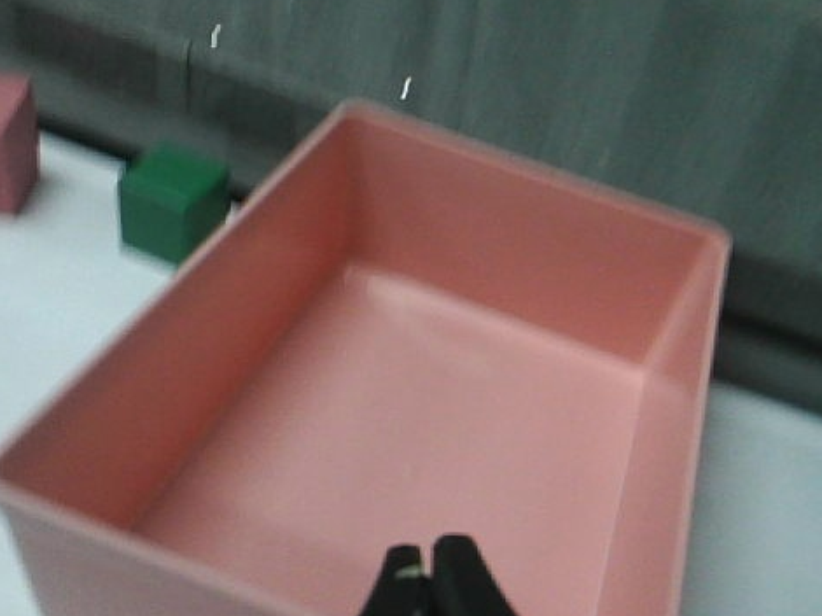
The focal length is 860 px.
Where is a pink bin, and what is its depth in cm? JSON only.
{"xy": [439, 335], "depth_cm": 54.3}
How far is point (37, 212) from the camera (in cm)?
56.4
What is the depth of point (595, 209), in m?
0.500
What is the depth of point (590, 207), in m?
0.500
